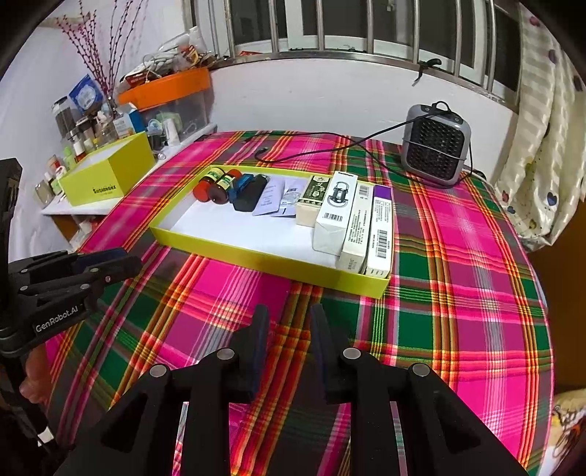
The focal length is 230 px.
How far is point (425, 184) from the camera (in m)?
0.34
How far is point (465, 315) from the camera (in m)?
0.18
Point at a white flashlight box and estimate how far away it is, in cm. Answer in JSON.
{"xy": [332, 220], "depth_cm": 20.8}
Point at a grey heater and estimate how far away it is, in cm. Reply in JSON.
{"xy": [436, 142], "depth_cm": 28.5}
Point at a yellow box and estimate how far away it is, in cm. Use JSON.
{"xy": [108, 172], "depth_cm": 33.0}
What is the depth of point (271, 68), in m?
0.52
